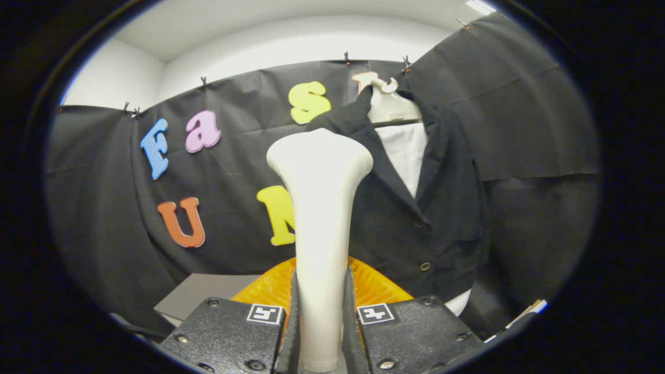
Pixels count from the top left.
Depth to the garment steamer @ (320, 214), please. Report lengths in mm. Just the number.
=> 120
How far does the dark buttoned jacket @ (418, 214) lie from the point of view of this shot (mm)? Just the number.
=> 340
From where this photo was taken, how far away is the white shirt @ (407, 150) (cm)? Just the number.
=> 36.6
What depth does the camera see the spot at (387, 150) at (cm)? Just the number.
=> 36.4
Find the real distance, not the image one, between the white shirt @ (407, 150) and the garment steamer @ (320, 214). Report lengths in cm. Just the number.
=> 31.5
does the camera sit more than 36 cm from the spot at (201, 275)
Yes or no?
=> Yes.
